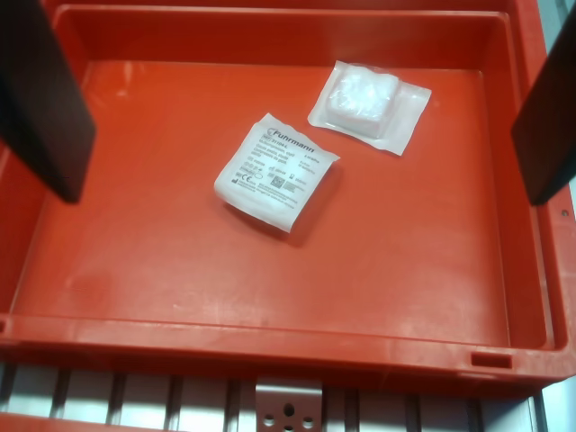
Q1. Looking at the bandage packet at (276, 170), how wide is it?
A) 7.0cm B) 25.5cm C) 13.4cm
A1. A

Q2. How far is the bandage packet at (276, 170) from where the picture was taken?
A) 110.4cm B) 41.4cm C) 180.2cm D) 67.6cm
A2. B

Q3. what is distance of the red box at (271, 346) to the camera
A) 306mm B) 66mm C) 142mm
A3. A

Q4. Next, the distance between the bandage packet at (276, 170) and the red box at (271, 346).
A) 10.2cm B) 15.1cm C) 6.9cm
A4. B

